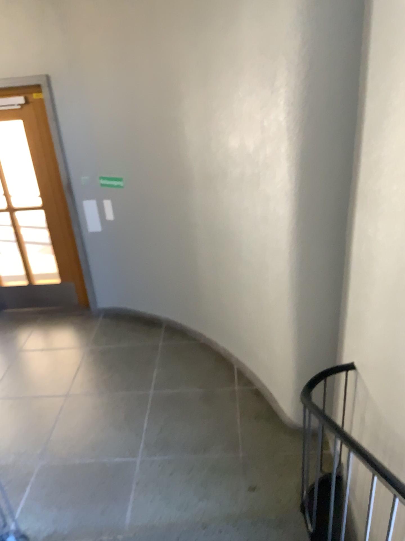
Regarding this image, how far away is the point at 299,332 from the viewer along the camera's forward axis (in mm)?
3010

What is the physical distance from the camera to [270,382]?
3.60 metres

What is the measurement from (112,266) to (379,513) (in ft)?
11.4

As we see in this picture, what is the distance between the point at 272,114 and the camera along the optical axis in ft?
8.69

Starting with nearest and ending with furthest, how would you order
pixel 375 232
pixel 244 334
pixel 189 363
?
pixel 375 232 → pixel 244 334 → pixel 189 363

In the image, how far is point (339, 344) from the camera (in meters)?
2.94

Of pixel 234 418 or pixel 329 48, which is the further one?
pixel 234 418

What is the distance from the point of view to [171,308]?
4.65 meters

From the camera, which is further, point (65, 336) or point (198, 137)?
point (65, 336)

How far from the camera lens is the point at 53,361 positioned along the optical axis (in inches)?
168

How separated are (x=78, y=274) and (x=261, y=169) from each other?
109 inches

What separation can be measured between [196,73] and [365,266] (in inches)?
75.4

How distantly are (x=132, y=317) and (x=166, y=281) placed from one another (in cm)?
70

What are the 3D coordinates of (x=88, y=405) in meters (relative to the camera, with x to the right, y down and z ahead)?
(-0.93, 1.16, 3.72)

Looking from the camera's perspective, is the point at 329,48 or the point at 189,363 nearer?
the point at 329,48

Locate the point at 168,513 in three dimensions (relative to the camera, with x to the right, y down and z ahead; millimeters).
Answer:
(-205, 1554, 2820)

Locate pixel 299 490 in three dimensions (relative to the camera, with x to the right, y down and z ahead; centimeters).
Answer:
(52, 121, 241)

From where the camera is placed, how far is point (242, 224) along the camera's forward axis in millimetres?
3377

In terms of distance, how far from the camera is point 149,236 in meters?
4.40

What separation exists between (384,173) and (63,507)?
2.76 m

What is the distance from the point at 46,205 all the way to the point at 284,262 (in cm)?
285

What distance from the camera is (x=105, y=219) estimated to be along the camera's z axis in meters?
4.59

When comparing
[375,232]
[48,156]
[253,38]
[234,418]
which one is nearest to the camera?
[375,232]
